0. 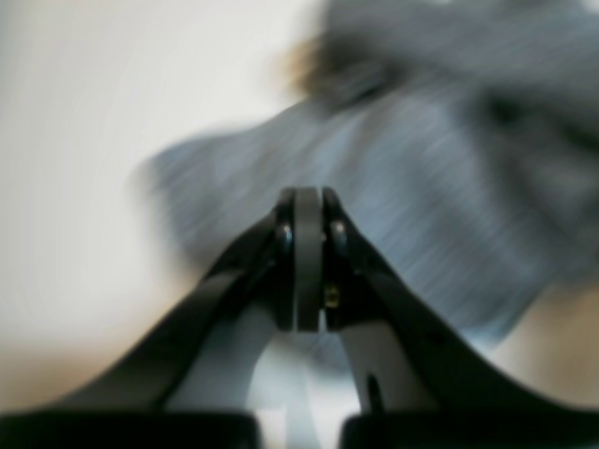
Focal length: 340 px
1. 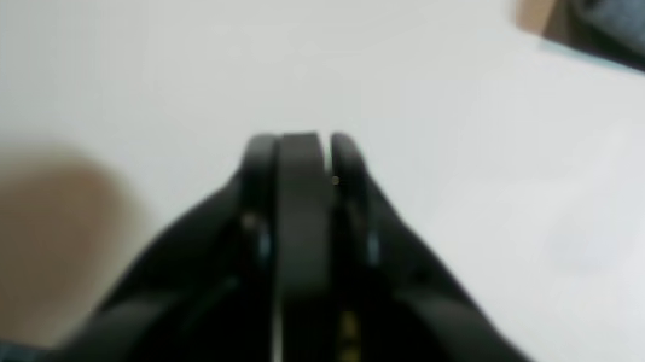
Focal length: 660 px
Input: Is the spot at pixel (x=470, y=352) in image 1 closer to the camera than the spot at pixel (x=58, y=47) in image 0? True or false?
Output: true
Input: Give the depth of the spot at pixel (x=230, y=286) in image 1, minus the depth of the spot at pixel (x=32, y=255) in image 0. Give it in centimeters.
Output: -10.4 centimeters
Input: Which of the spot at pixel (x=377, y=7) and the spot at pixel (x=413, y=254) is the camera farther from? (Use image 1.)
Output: the spot at pixel (x=377, y=7)
